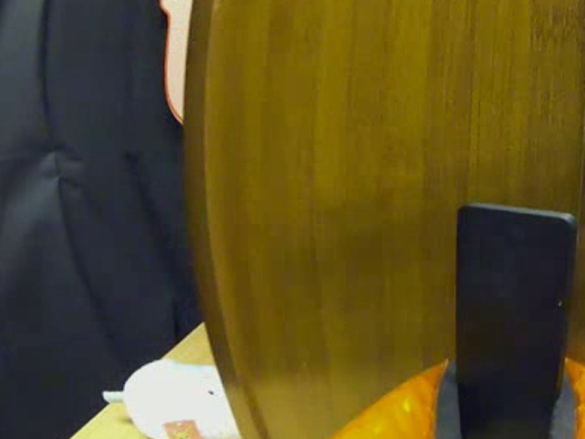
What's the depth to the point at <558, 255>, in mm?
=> 108 mm
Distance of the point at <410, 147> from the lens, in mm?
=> 181 mm
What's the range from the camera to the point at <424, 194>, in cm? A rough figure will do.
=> 18 cm
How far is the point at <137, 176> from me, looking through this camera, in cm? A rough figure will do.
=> 97 cm
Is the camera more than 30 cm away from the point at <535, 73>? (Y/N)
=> N
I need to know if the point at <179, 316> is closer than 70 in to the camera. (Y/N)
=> Y
